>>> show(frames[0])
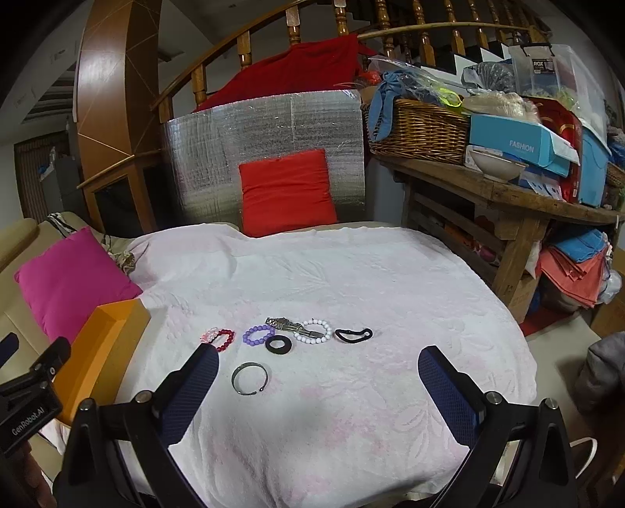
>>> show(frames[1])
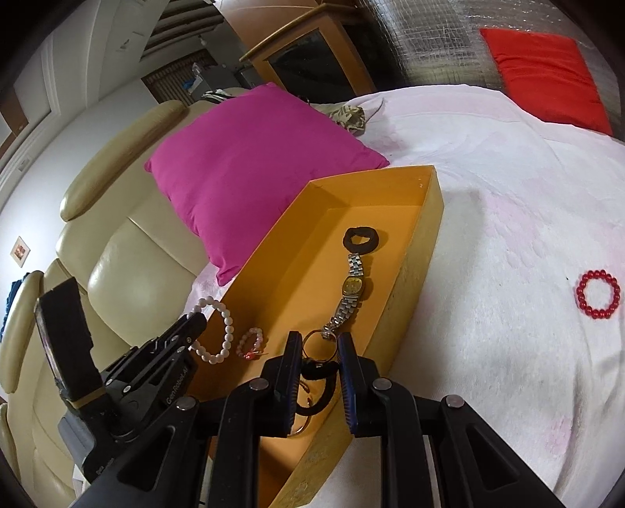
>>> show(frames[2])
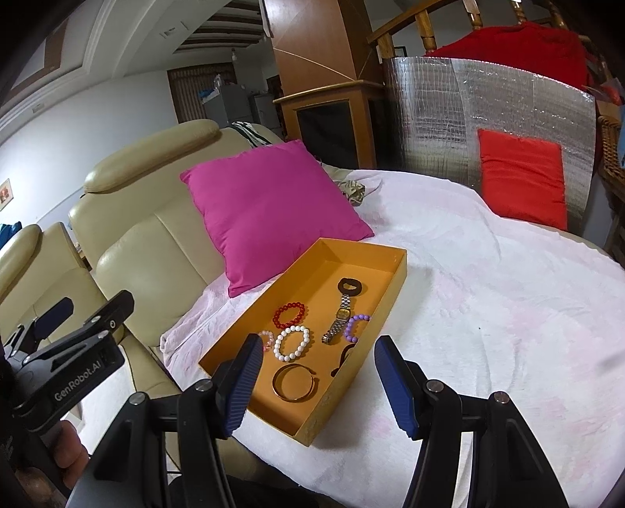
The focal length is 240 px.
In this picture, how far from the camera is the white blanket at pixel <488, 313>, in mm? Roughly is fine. 339
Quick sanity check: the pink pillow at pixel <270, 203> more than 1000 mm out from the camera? no
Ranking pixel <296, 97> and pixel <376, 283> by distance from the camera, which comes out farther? pixel <296, 97>
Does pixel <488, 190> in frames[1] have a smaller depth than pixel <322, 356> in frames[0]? yes
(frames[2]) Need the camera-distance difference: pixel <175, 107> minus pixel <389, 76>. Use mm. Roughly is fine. 2152
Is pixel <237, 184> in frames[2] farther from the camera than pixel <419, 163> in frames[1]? yes
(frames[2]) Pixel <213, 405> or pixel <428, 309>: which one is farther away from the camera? pixel <428, 309>
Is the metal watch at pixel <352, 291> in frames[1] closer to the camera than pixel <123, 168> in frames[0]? yes
